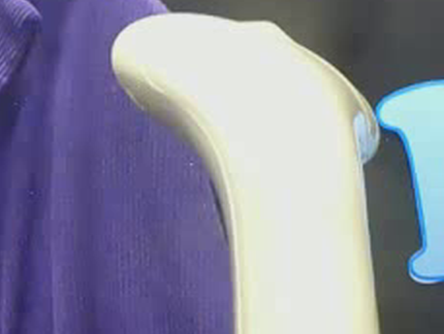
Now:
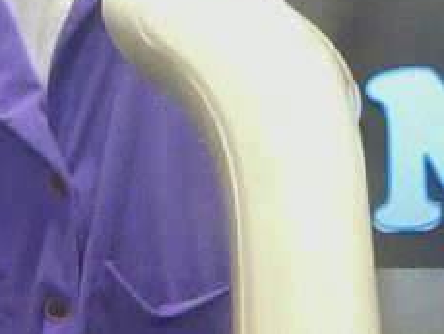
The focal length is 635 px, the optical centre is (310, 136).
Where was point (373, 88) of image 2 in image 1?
[386, 113]
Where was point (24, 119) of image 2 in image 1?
out of view
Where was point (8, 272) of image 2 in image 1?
out of view
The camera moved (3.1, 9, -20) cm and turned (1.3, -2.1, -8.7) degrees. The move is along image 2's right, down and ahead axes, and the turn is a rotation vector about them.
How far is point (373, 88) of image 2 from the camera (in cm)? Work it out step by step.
Match in image 1: (386, 113)
Lens distortion: too large to triangulate
Depth by eye ≈ 104.5 cm
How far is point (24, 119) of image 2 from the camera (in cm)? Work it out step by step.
Match in image 1: out of view, so can't triangulate
Depth by eye ≈ 50.5 cm
